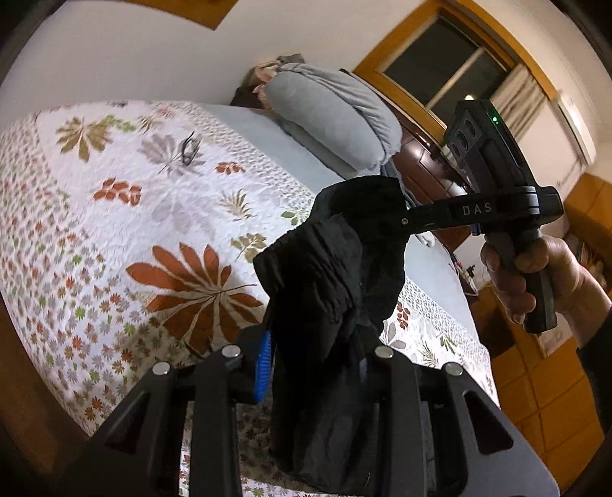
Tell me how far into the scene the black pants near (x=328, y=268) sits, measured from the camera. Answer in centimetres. Approximately 12.0 centimeters.
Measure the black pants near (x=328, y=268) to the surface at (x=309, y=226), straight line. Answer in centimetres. Approximately 2.5 centimeters.
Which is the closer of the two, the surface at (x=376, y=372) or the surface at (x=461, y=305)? The surface at (x=376, y=372).
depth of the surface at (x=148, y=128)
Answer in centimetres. Approximately 39.0 centimeters.
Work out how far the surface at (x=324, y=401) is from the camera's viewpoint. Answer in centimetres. Approximately 10.8 centimeters.
